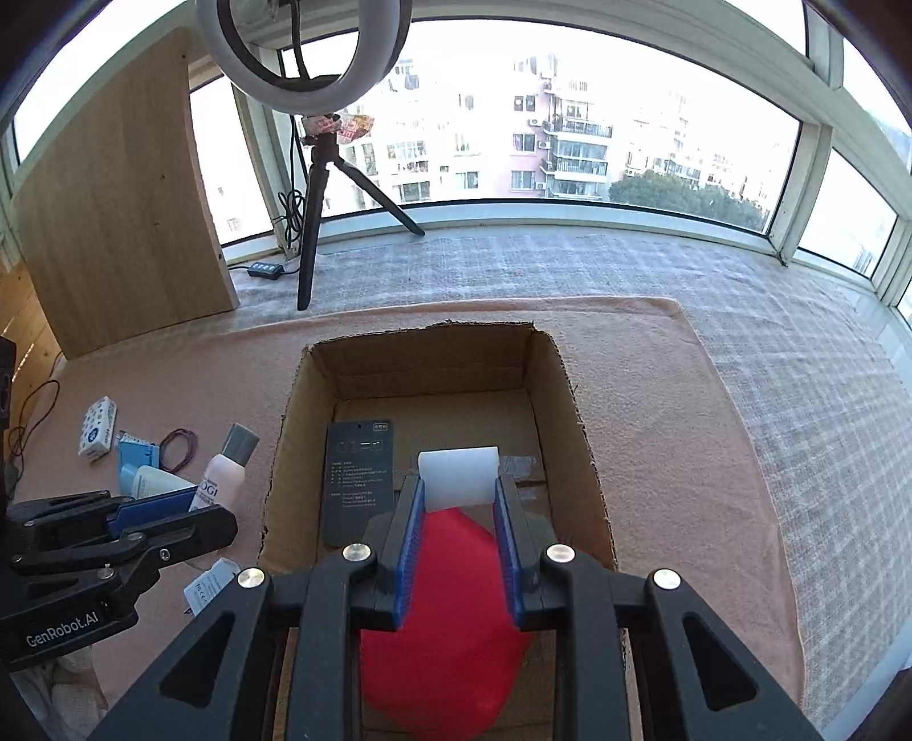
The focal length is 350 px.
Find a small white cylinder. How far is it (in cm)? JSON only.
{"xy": [460, 477], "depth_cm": 12.1}
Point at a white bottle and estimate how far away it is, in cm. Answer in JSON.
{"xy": [223, 477], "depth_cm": 12.9}
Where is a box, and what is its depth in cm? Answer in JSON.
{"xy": [448, 384], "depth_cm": 27.0}
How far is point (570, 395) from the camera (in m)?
0.195
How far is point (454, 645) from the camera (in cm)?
12.9
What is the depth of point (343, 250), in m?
0.442
